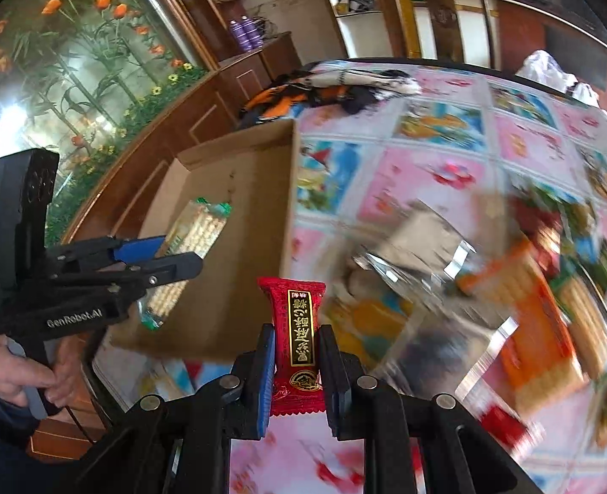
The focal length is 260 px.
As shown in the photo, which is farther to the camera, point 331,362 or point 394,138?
point 394,138

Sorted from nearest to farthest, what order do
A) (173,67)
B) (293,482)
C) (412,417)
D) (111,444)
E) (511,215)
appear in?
(111,444) → (412,417) → (293,482) → (511,215) → (173,67)

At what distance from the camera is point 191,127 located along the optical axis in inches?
41.46

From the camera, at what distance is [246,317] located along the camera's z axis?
22.6cm

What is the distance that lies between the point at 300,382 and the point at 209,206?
5.22 inches

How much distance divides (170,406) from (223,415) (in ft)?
0.06

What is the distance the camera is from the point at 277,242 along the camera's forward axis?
0.26 m

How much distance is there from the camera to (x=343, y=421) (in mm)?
66

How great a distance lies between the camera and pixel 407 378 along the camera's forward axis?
147mm

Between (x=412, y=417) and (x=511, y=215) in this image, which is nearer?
(x=412, y=417)

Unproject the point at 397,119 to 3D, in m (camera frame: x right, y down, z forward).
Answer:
(0.136, -0.185, 0.330)

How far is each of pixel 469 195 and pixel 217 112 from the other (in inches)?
50.88

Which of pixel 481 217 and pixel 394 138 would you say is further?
pixel 394 138

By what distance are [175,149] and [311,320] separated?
115.6 cm

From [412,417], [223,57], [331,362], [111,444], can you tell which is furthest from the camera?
[223,57]

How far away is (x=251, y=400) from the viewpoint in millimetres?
69

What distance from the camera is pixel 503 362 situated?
0.13 metres

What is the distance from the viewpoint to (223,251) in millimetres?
275

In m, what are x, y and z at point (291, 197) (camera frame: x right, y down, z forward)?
(-0.011, -0.047, 0.241)

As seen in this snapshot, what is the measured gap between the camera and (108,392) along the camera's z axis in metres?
0.22

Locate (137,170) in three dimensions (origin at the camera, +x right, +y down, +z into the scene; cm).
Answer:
(-65.6, -31.5, 85.6)

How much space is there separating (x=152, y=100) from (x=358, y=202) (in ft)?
3.72

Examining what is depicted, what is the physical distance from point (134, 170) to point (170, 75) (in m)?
0.53
